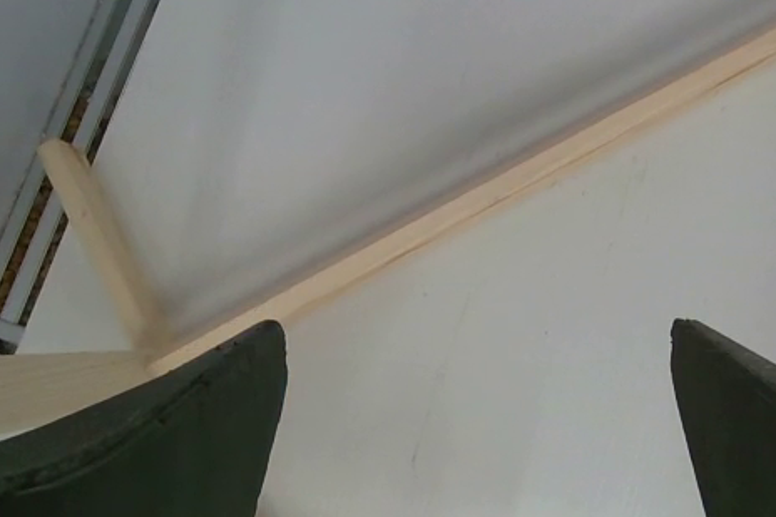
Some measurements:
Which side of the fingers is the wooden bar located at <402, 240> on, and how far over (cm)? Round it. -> left 4 cm
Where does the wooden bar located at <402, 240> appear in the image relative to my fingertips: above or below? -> above
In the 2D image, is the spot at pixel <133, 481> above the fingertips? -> no
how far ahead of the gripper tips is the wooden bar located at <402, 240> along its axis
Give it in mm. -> 136 mm
